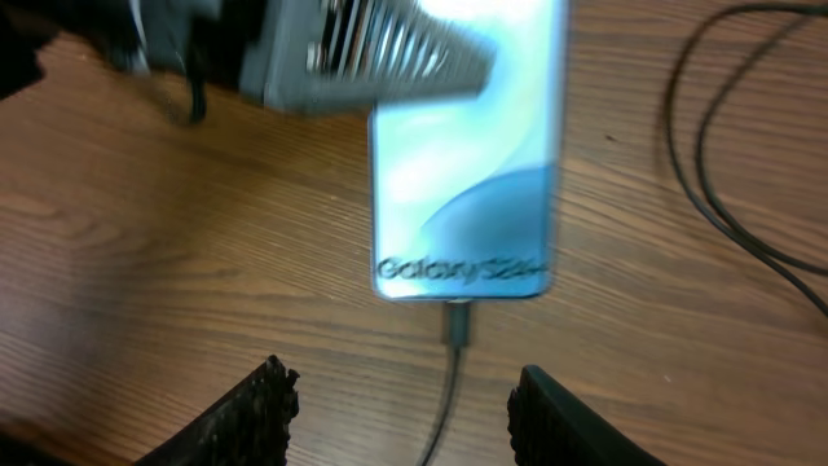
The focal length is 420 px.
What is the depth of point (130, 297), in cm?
36.2
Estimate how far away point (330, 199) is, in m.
0.344
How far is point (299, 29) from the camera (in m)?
0.144
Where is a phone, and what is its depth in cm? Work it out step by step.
Location: (463, 149)
Edge pixels: (371, 150), (559, 150)
Span in the image = 559 - 371 = 188 px
Physical span ≈ 7.6 cm
Distance from the camera = focal length · physical span / span in the image = 420 · 7.6 / 188 = 17.0 cm
